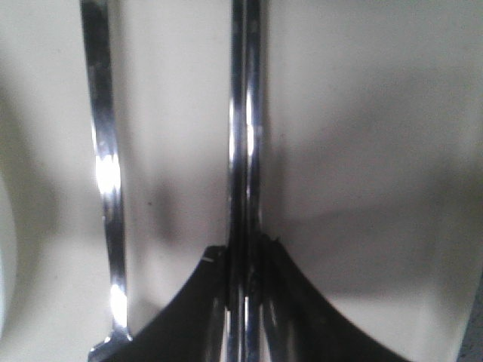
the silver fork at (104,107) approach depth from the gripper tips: 0.5 inches
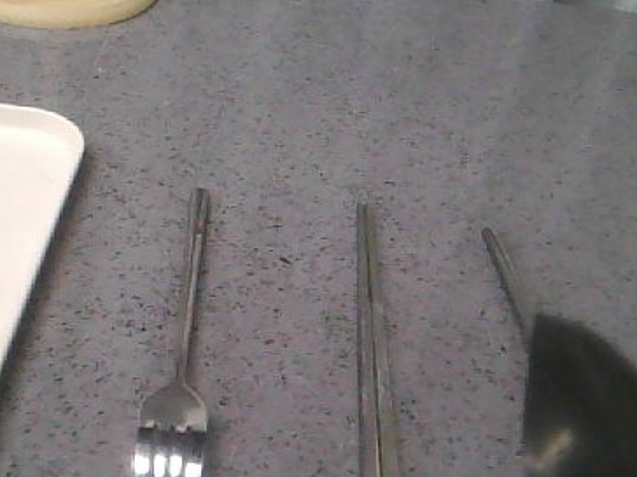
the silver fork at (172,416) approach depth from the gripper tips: 6.2 inches
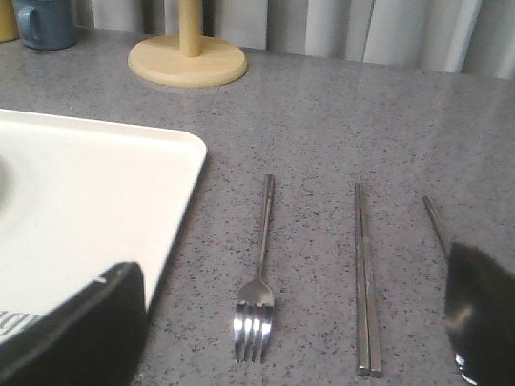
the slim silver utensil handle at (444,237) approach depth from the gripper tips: 9.5 inches
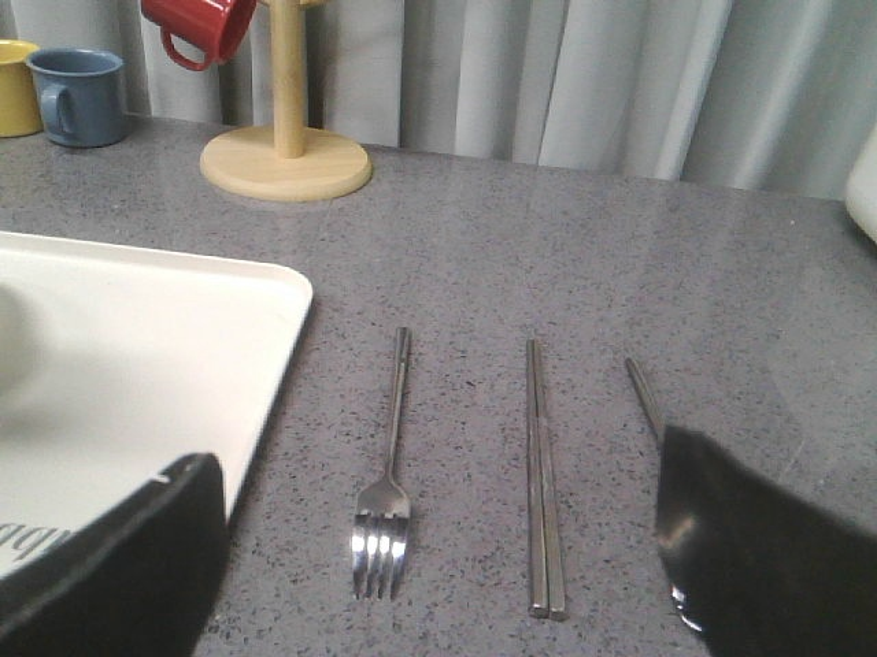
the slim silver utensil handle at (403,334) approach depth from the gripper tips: 11.5 inches
